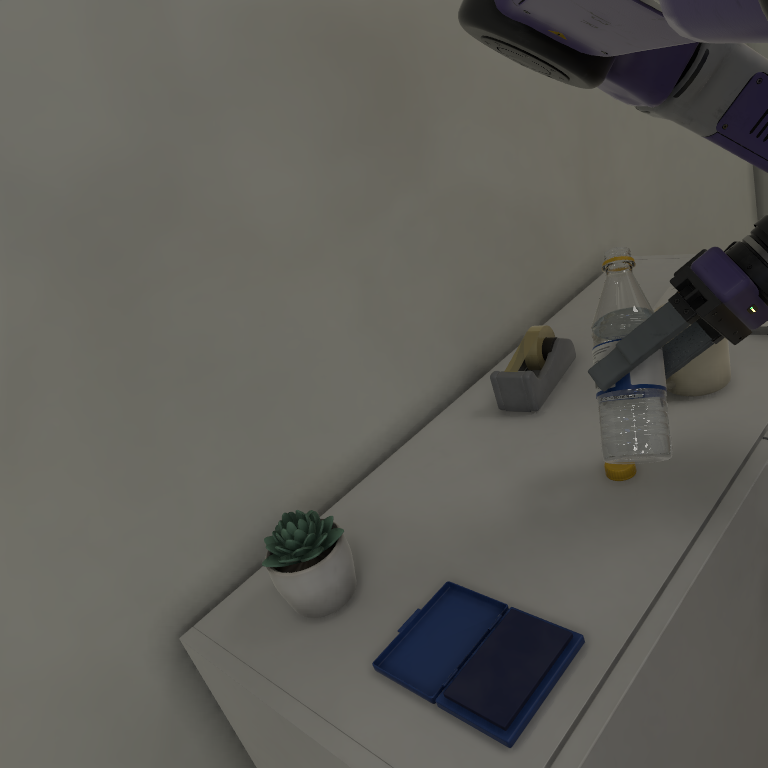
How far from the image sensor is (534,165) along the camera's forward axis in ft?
3.608

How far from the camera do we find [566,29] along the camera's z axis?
346mm

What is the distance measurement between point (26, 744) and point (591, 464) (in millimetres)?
624

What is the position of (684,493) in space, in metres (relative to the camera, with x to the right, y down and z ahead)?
(0.294, 0.107, 0.682)

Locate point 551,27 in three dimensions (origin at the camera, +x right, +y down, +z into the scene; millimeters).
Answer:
(87, -185, 363)

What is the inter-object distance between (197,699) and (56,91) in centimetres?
62.9

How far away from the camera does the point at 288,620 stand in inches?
27.55

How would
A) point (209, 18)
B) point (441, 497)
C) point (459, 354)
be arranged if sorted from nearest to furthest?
point (209, 18), point (441, 497), point (459, 354)

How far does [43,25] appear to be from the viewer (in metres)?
0.596

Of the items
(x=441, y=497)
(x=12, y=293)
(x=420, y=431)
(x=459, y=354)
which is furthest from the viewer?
(x=459, y=354)

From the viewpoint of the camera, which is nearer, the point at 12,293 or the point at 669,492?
the point at 12,293

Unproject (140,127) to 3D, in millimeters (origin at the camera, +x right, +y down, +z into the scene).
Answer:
(-231, -244, 663)

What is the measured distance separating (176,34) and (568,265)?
744 mm

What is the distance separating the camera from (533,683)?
530mm

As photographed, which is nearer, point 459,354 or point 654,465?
point 654,465

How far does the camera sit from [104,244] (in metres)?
0.650

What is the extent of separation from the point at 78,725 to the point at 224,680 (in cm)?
14.7

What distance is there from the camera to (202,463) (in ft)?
2.440

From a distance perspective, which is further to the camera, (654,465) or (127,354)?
(654,465)

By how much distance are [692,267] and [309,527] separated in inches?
16.53

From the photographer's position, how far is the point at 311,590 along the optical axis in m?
0.661

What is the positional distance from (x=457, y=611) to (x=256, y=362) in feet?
1.125

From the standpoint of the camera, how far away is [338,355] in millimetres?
860
